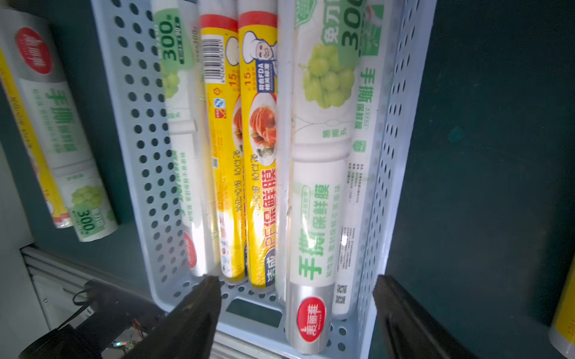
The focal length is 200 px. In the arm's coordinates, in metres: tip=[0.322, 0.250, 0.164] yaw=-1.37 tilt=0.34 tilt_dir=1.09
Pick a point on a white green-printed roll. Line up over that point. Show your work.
White green-printed roll: pixel (317, 186)
Spot straight below the gripper: (322, 224)
Error right in the picture: about -0.005 m
Error up in the picture: about 0.030 m
Picture right, in the arm's axes = (cos(yaw), sin(yaw)) = (cos(-1.37), sin(-1.37)) = (0.199, -0.980)
Picture up, in the arm's axes = (-sin(yaw), cos(yaw)) = (0.980, 0.199)
Move = error right * picture right + error up * picture up = -0.005 * (0.199, -0.980) + 0.030 * (0.980, 0.199) = (0.028, 0.011) m
Target = tip + move = (0.322, 0.250) + (0.028, 0.011) = (0.350, 0.261) m
Length of the move = sqrt(0.028^2 + 0.011^2) = 0.030 m
Lined up to begin with (within 0.02 m)? 0.030 >= 0.02, so no
